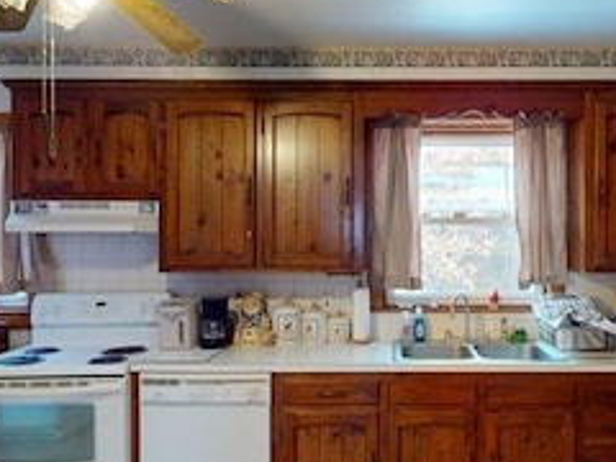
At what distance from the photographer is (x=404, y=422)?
3511 millimetres

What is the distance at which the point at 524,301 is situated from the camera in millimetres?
4112

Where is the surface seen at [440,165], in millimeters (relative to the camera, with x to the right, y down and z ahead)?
(725, -347, 4253)

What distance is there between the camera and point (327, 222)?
397cm

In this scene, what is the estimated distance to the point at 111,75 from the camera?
4105 mm

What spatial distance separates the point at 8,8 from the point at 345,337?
94.2 inches

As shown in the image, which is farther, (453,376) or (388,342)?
(388,342)

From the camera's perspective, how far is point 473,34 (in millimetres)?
3706

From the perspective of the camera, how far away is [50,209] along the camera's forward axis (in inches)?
159

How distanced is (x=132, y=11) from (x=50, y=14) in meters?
0.24

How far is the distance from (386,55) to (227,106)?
0.83 meters

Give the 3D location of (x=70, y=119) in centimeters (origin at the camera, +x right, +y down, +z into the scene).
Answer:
(-115, -54, 413)

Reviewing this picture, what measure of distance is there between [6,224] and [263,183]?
4.21 feet

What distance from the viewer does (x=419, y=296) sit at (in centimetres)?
420

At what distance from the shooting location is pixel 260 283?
4.31m

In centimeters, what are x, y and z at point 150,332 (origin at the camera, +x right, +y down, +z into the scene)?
(-81, 54, 422)

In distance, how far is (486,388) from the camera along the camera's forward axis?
11.4 feet

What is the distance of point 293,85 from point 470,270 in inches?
52.6

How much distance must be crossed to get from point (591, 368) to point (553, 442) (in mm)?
383
